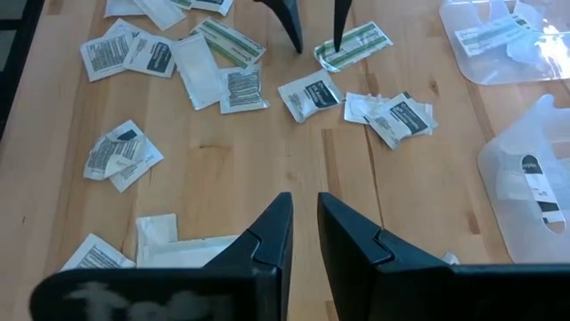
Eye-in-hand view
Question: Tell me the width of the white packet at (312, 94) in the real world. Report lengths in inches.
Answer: About 2.2 inches

